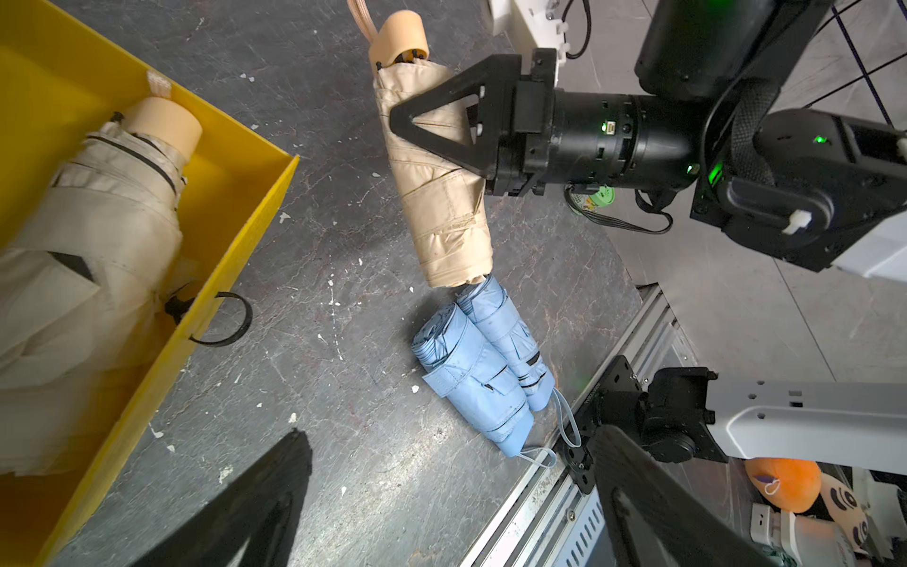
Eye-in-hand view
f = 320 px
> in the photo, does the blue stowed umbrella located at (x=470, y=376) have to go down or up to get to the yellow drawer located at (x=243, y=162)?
Up
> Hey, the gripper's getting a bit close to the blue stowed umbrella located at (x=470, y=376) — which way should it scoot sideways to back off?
Left
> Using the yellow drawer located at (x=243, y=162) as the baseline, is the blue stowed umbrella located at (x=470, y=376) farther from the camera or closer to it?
Farther
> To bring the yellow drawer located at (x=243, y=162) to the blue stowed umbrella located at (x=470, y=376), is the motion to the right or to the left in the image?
Right
